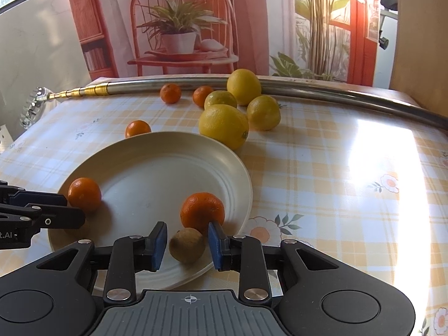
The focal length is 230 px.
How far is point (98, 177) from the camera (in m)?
0.26
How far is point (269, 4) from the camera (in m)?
0.56
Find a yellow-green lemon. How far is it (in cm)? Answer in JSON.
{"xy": [263, 111], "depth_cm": 28.0}
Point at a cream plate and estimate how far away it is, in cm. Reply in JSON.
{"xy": [145, 175], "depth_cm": 26.1}
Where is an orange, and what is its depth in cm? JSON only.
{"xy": [201, 209], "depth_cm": 18.0}
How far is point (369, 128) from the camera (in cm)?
27.6
